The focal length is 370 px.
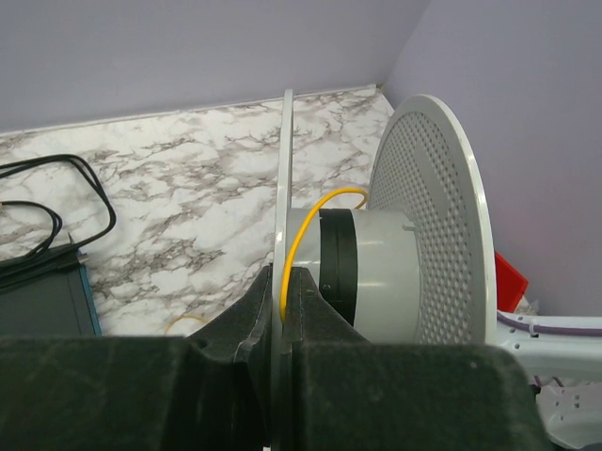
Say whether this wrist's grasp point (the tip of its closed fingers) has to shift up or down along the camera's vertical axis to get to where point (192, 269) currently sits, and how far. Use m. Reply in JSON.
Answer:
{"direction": "down", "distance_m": 0.046}

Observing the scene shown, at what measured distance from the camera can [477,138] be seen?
0.826m

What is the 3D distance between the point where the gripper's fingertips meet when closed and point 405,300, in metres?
0.057

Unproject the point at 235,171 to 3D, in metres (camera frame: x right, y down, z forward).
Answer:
(-0.134, -0.116, 0.727)

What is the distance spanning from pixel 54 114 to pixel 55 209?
0.611 feet

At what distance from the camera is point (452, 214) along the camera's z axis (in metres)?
0.138

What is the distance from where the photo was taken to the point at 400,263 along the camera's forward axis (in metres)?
0.169

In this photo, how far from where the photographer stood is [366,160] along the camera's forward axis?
0.843 metres

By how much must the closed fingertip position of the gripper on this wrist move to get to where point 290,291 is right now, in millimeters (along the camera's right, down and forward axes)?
(2, 0, -36)

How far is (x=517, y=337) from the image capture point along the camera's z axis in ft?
1.241

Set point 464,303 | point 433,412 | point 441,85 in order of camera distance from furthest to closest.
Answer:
point 441,85
point 464,303
point 433,412

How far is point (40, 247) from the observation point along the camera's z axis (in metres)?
0.513

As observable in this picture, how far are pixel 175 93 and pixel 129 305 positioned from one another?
42.7 cm

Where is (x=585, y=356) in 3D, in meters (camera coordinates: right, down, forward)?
(0.263, 0.118, 0.339)

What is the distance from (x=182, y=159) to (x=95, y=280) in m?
0.273

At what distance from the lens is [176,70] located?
0.689 metres

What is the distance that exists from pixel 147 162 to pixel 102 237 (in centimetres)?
16.9

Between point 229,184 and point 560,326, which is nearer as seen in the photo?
point 560,326

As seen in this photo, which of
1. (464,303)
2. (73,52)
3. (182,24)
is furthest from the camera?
(182,24)

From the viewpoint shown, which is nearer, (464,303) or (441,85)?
(464,303)

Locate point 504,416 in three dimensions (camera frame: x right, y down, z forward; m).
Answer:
(0.017, 0.016, 0.031)

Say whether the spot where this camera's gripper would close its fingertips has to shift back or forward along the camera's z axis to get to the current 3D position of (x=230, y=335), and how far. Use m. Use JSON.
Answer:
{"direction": "back", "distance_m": 0.069}

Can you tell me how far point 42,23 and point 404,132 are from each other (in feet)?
1.953

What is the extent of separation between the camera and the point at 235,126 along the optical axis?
0.783 meters

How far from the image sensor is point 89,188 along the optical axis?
2.053 feet

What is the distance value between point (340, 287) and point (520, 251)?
79.4cm

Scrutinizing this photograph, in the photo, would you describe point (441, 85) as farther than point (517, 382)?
Yes
